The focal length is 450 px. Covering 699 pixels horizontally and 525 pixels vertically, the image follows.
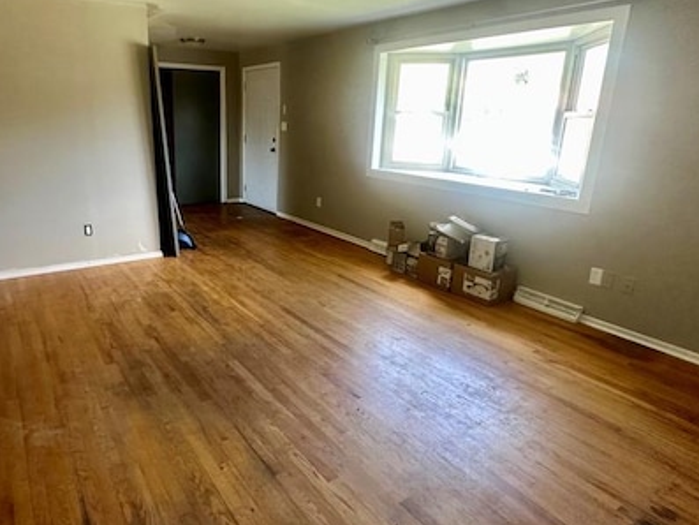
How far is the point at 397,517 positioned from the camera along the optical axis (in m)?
1.76

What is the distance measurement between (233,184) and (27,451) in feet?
18.0

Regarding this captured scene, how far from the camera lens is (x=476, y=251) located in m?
3.82

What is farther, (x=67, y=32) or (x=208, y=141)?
(x=208, y=141)

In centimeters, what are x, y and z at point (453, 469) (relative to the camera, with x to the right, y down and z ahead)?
(40, 84, 203)

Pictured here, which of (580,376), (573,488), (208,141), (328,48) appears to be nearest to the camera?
(573,488)

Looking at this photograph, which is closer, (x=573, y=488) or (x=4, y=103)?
(x=573, y=488)

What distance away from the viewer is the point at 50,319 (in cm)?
281

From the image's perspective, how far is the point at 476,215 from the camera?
13.4 ft

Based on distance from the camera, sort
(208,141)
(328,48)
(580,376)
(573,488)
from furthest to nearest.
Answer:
(208,141), (328,48), (580,376), (573,488)

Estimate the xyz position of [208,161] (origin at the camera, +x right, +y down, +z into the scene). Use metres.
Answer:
(-2.17, -1.55, 6.47)

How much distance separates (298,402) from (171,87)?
5.22 m

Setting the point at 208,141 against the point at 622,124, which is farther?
the point at 208,141

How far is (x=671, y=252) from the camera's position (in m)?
3.13

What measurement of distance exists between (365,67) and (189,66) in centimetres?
285

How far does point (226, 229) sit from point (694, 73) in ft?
14.0

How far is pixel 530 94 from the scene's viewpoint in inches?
156

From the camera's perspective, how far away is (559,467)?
6.97ft

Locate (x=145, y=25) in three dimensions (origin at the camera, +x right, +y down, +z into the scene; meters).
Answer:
(-1.78, -2.06, 3.52)

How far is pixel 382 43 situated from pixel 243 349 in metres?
3.28

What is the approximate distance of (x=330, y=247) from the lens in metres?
4.95

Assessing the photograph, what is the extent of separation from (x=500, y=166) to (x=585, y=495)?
2.88 m

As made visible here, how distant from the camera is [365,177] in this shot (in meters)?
4.88
